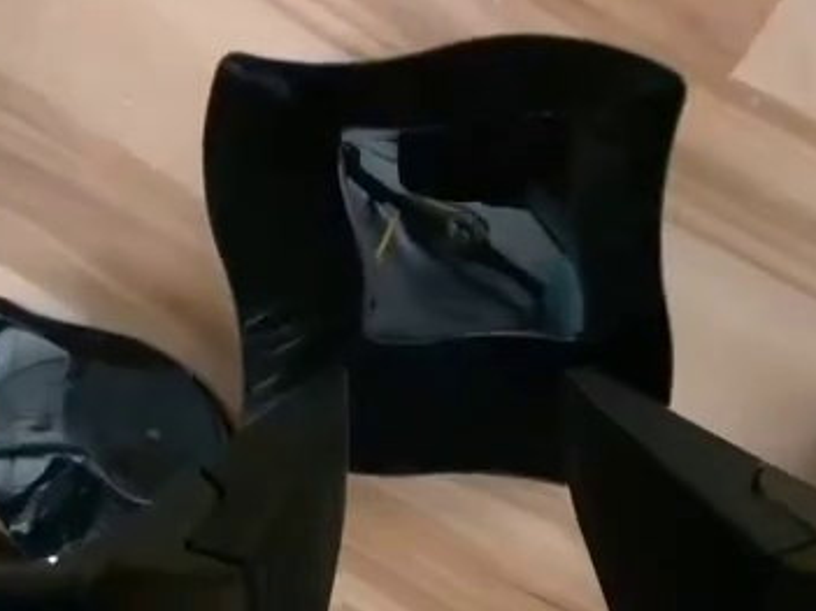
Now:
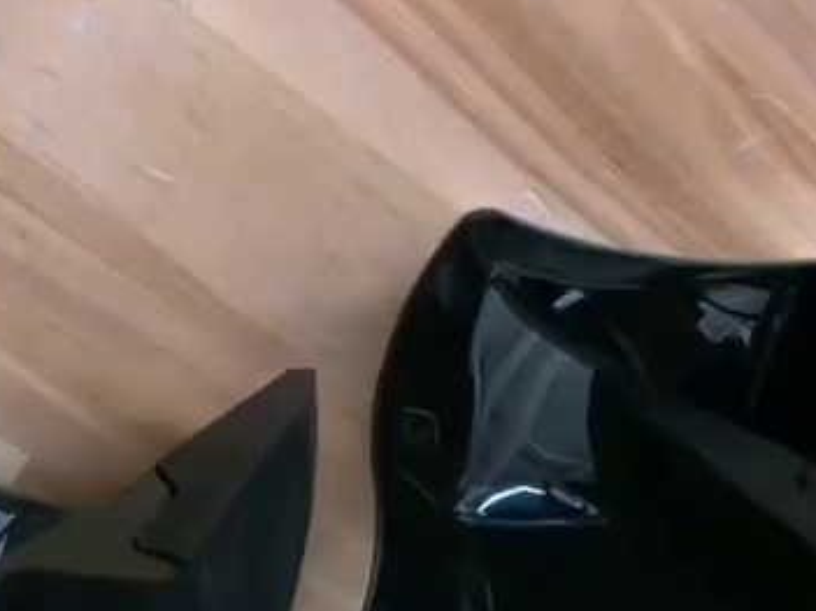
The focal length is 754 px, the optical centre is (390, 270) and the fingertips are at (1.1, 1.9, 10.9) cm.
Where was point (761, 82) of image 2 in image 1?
out of view
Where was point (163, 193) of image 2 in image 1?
[130, 115]
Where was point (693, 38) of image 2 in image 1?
out of view
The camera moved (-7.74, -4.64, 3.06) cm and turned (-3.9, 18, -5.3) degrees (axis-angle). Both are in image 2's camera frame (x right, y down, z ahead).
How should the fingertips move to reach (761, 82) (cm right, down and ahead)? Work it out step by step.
In image 1: out of view, so can't triangulate
Depth ≈ 11.6 cm
Right of the camera = (x - centre x) * depth / focal length = (761 - 390) * 11.6 / 754 = 5.7 cm
Down from the camera = (y - centre y) * depth / focal length = (82 - 270) * 11.6 / 754 = -2.9 cm
Offset = (right, down, depth) - fingertips = (5.7, -2.9, 11.6) - (1.1, 1.9, 10.9) = (4.6, -4.8, 0.7) cm
Would closing now pinch that exact spot? no
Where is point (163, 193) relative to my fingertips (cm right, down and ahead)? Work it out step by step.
In image 1: (130, 115)
Lens distortion: small
With the camera's turn undone = (130, 115) rotated by (3.9, -18, 5.3) degrees = (-165, -14)
Parallax in x = -165 - 163 = -328 px
Pixels from centre = -165 - 390 = -555 px
Depth = (focal length * move right - pixels from centre * move ahead) / parallax = (754 * (-7.74) - (-555) * 3.06) / (-328) = (-5835.96 - (-1698.3)) / (-328) = -4137.66 / (-328) = 12.6 cm
Right of the camera = (x - centre x) * depth / focal length = (163 - 390) * 12.6 / 754 = -3.8 cm
Down from the camera = (y - centre y) * depth / focal length = (193 - 270) * 12.6 / 754 = -1.3 cm
Offset = (right, down, depth) - fingertips = (-3.8, -1.3, 12.6) - (1.1, 1.9, 10.9) = (-4.9, -3.2, 1.7) cm
Would closing now pinch that exact spot? no
